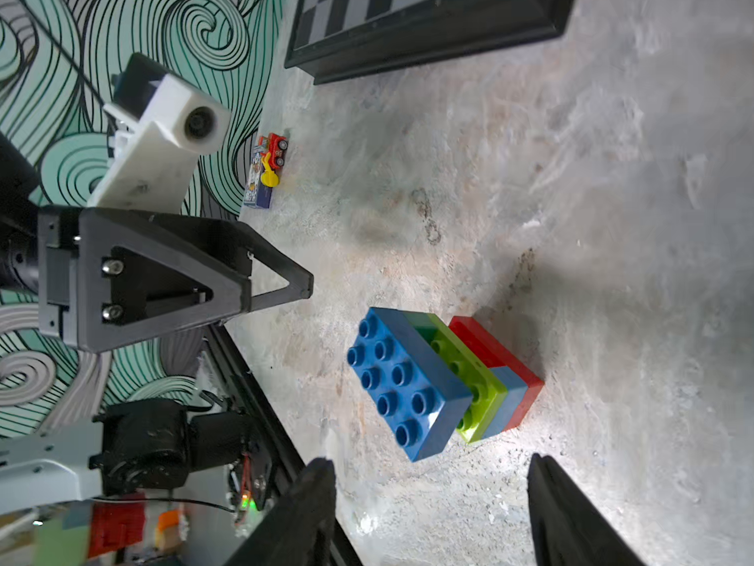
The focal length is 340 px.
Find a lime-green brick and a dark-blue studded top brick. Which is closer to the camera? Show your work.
Lime-green brick: pixel (487, 389), depth: about 15.6 cm
Dark-blue studded top brick: pixel (420, 395), depth: about 13.4 cm
Comparison: 13.4 < 15.6
Closer to the camera: dark-blue studded top brick
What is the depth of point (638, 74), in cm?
16.2
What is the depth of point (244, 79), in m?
0.615
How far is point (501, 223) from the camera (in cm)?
20.8
